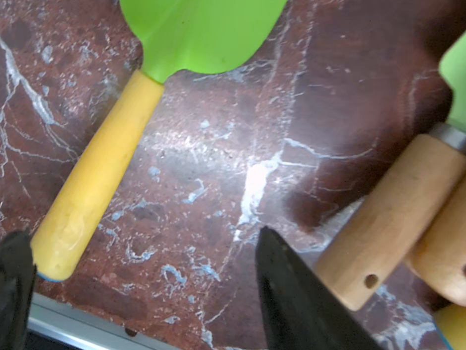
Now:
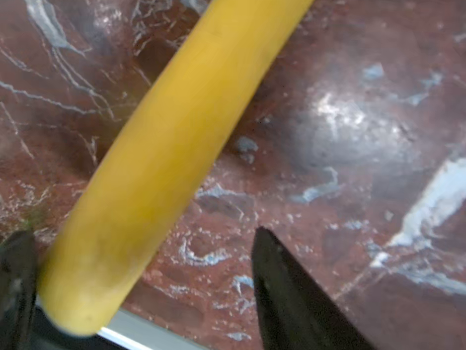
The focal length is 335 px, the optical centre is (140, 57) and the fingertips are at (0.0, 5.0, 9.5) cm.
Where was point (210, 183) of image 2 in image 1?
[138, 199]
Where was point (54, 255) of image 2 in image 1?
[38, 229]
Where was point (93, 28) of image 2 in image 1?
[68, 112]
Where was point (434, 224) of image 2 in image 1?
[256, 206]
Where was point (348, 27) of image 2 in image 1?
[188, 104]
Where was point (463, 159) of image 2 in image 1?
[256, 165]
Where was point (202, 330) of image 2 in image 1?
[147, 321]
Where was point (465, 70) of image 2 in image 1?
[242, 120]
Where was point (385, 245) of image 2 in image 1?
[237, 224]
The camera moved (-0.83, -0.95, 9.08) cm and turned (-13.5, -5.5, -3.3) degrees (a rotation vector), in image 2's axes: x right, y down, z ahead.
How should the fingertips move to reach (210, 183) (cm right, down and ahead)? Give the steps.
Match in image 1: (138, 199)
Lens distortion: small, but non-square pixels can throw off triangulation
Estimated depth ≈ 11.0 cm
Right of the camera ≈ 2.3 cm
Down from the camera ≈ 3.9 cm
From the fingertips = (right, down, depth) − fingertips = (2.3, 3.9, 11.0) − (0.0, 5.0, 9.5) = (2.3, -1.1, 1.5) cm
Is that point where the fingertips would close? no
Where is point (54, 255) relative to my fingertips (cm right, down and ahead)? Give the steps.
Match in image 1: (38, 229)
Lens distortion: small
Corrected for the turn = (38, 229) rotated by (13.5, 5.5, 3.3) degrees = (73, 131)
Shift in y = 131 − 255 = -124 px
Pixels from centre = 131 − 57 = 74 px
Depth = (focal length × move down − pixels from centre × move ahead) / shift = (335 × (-0.95) − 74 × 9.08) / (-124) = (-318.25 − 671.92) / (-124) = -990.17 / (-124) = 8.0 cm
Right of the camera ≈ -2.1 cm
Down from the camera ≈ 4.4 cm
From the fingertips = (right, down, depth) − fingertips = (-2.1, 4.4, 8.0) − (0.0, 5.0, 9.5) = (-2.1, -0.6, -1.5) cm
Is that point where the fingertips would close? maybe
